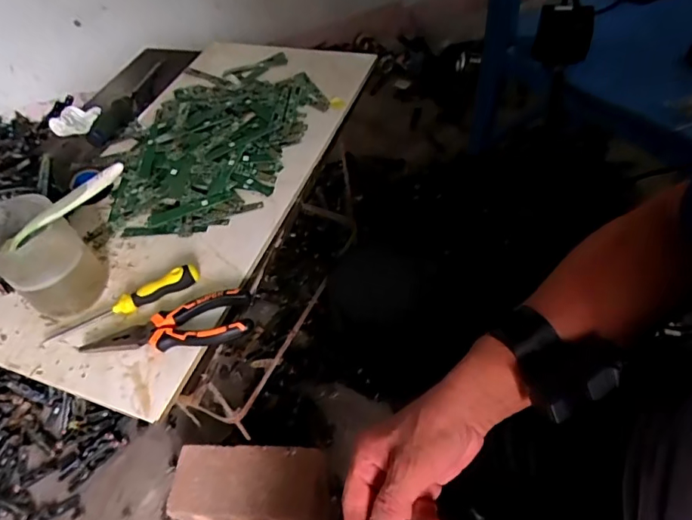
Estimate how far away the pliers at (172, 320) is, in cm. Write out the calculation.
Edge pixels: (78, 350), (253, 301)
Actual size across the view ≈ 17.2 cm
Size in the image = sqrt((253 - 78)^2 + (350 - 301)^2) = 182 px
Focal length ≈ 490 px
Distance from the camera = focal length * actual size / size in the image = 490 * 17.2 / 182 = 46.3 cm
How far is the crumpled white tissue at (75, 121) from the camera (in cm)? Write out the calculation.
Edge pixels: (48, 121), (100, 114)
Actual size across the view ≈ 7.8 cm
Size in the image = sqrt((100 - 48)^2 + (121 - 114)^2) = 52 px
Distance from the camera = focal length * actual size / size in the image = 490 * 7.8 / 52 = 73.5 cm
